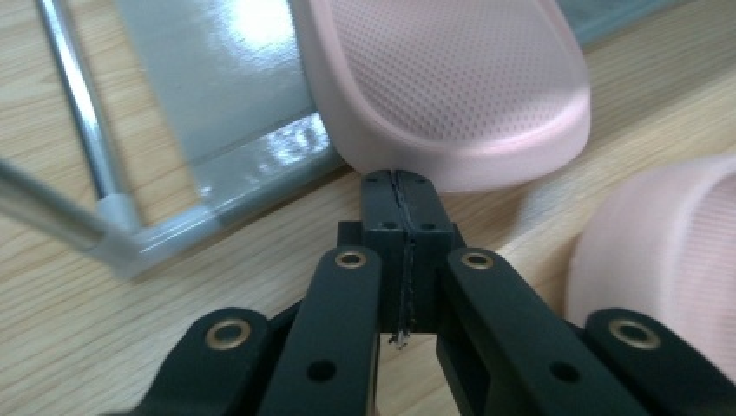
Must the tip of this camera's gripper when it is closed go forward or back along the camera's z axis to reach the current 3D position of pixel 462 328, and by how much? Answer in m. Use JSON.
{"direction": "back", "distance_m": 0.034}

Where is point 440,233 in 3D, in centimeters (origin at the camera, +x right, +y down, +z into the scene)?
(1.5, 0.5, 8.1)

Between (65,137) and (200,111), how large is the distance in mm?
51

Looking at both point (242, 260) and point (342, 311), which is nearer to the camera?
point (342, 311)

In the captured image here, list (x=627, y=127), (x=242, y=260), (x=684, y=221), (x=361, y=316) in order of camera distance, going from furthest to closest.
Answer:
1. (x=627, y=127)
2. (x=242, y=260)
3. (x=684, y=221)
4. (x=361, y=316)

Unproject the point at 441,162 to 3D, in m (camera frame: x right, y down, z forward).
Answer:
(0.019, -0.012, 0.097)

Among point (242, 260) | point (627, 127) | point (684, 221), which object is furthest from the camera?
point (627, 127)

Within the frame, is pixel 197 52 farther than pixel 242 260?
Yes

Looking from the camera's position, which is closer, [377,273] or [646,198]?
[377,273]

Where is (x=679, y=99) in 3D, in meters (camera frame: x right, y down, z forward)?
(0.133, -0.047, 0.160)

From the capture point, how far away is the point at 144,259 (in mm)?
120

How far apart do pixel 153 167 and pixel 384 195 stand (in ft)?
0.320

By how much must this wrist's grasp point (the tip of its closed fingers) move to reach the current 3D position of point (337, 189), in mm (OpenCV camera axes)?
(-16, -2, 31)

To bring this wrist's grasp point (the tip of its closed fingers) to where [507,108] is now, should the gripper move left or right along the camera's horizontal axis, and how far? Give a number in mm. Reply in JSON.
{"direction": "right", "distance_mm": 36}

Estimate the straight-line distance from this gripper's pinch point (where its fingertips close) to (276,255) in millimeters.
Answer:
46

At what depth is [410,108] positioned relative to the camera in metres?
0.098

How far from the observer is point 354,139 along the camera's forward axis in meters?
0.105

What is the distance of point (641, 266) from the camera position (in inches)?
3.41

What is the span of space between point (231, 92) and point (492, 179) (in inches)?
4.44

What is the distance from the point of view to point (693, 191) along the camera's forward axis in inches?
3.65

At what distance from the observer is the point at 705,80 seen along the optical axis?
0.539ft

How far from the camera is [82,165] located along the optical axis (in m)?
0.139

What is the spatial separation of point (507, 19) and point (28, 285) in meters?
0.180

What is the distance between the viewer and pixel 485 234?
13.2 cm

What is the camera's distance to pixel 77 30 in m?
0.170

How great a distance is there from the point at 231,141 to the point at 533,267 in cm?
12.0

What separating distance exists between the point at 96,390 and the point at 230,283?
47 millimetres
